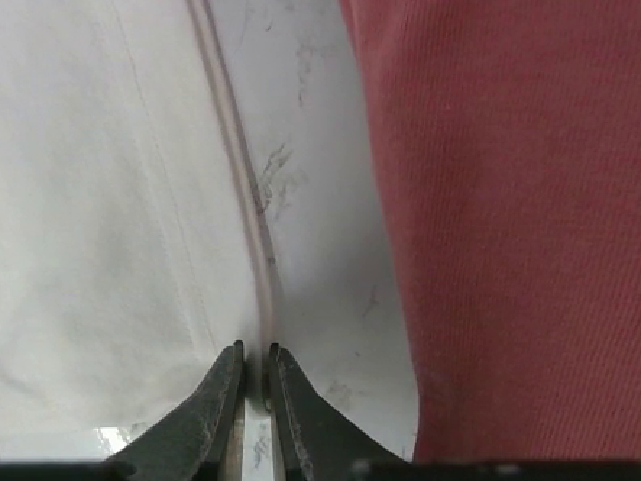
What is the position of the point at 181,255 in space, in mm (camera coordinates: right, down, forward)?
(-38, 4, 153)

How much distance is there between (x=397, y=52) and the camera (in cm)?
8.8

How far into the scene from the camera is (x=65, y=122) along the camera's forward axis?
152mm

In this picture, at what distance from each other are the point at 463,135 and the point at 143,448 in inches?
2.57

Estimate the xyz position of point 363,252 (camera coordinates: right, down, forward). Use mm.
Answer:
(11, 3, 145)

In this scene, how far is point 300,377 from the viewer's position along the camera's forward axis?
117 millimetres

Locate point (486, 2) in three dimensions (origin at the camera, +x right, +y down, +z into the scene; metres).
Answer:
(0.021, -0.031, 0.078)

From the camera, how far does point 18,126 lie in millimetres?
155

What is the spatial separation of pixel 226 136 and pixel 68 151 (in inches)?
1.84

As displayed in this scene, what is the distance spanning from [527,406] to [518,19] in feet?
0.183

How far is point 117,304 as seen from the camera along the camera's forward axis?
0.159 metres

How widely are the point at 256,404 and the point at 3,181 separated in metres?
0.098

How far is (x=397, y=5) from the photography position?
0.086 metres

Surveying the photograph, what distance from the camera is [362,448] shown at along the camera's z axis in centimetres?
8.2

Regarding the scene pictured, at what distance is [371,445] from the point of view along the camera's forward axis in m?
0.084

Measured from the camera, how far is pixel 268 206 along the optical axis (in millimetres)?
147

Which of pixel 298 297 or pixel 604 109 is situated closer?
pixel 604 109

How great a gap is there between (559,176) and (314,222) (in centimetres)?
7.6

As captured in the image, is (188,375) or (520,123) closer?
(520,123)

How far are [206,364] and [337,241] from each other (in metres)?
0.052

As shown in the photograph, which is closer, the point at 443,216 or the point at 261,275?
the point at 443,216
